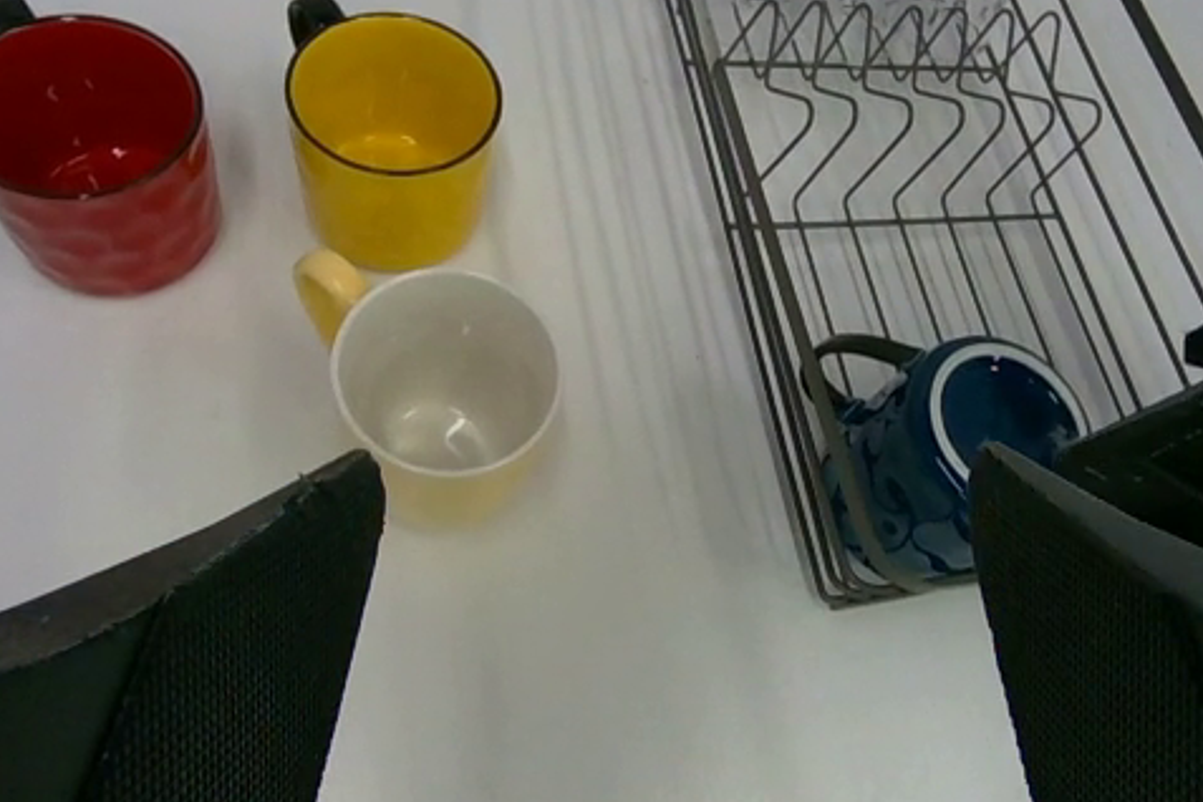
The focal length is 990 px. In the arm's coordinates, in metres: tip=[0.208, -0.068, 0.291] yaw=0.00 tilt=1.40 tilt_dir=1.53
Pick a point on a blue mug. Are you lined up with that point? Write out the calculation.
Blue mug: at (969, 392)
Where the gripper would land, going straight down: (496, 733)
Offset right in the image ~ 0.165 m
Offset up in the image ~ 0.118 m
Image right, in the arm's axes = (cos(yaw), sin(yaw)) = (cos(0.00), sin(0.00)) = (1.000, 0.000)
Image up, in the arm's axes = (-sin(yaw), cos(yaw)) = (0.000, 1.000)
Move = offset right * image right + offset up * image up = 0.165 * (1.000, 0.000) + 0.118 * (0.000, 1.000) = (0.165, 0.118) m
Target = tip + move = (0.208, -0.068) + (0.165, 0.118) = (0.373, 0.050) m
Distance to move = sqrt(0.165**2 + 0.118**2) = 0.203 m
Lined up (within 0.02 m)? 0.203 >= 0.02, so no
